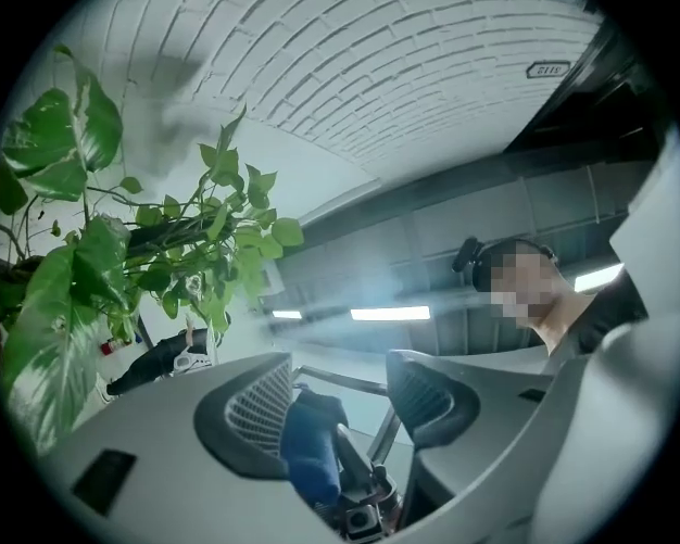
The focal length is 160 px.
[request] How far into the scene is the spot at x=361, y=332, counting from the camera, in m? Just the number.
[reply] 3.0
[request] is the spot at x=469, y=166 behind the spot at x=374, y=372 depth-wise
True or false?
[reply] false
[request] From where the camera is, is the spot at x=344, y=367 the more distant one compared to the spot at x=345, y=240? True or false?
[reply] true
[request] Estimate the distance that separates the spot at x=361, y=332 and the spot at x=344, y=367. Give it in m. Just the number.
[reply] 0.8
